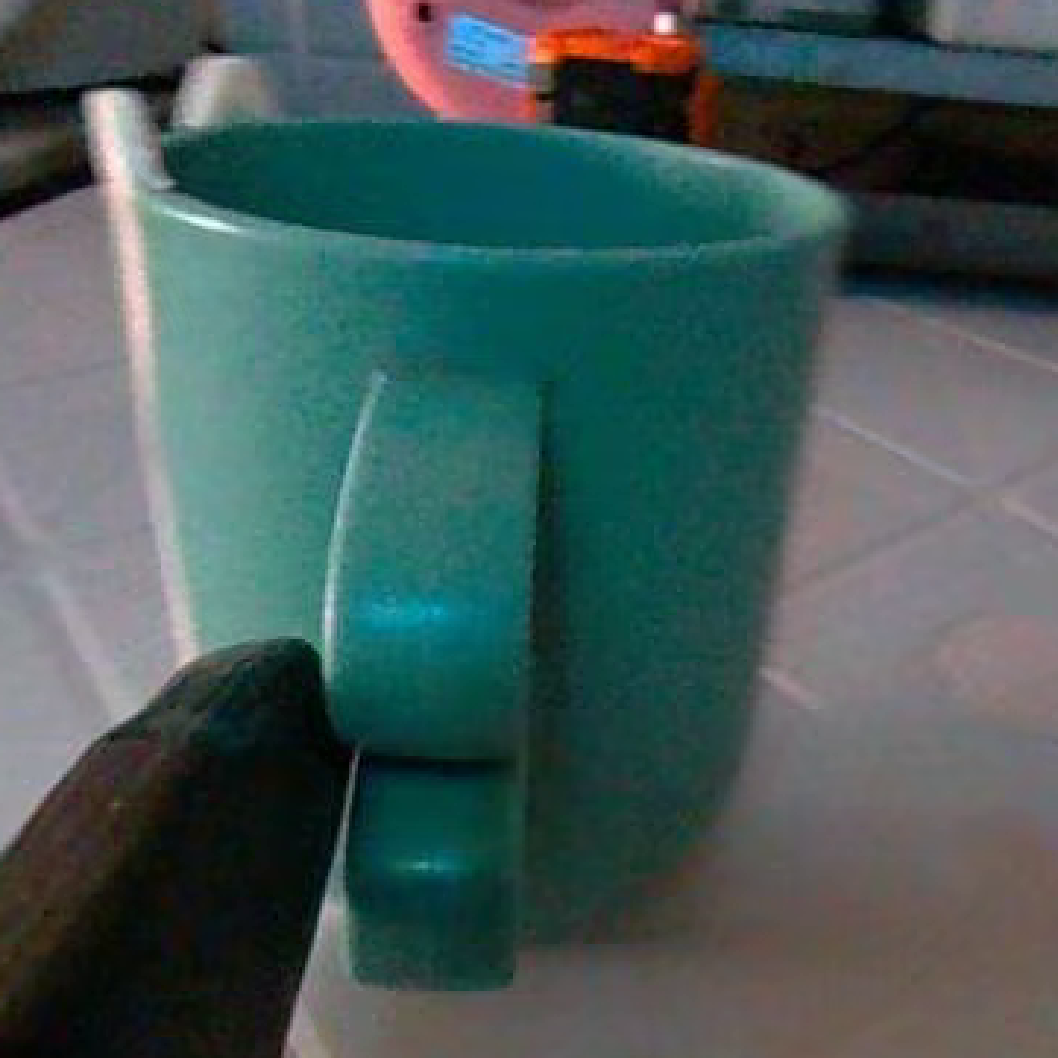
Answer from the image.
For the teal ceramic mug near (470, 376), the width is 66 mm.
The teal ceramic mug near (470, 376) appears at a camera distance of 101 mm.
